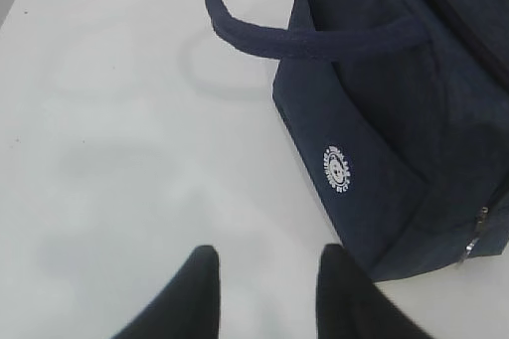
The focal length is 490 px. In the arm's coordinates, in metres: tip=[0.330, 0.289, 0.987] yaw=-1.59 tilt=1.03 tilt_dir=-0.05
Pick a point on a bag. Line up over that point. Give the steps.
Bag: pixel (419, 97)
Spot straight below the gripper: below the picture
Offset right in the picture ≈ 0.088 m
Offset up in the picture ≈ 0.139 m
Picture right, in the arm's axes = (cos(yaw), sin(yaw)) = (cos(-1.59), sin(-1.59)) = (-0.019, -1.000)
Picture up, in the arm's axes = (-sin(yaw), cos(yaw)) = (1.000, -0.019)
Move = offset right · picture right + offset up · picture up = 0.088 · (-0.019, -1.000) + 0.139 · (1.000, -0.019) = (0.137, -0.091) m
Goal = tip + move = (0.330, 0.289) + (0.137, -0.091) = (0.467, 0.198) m
Length of the move = √(0.137² + (-0.091)²) = 0.164 m
Already lined up (within 0.02 m)? 0.164 ≥ 0.02, so no
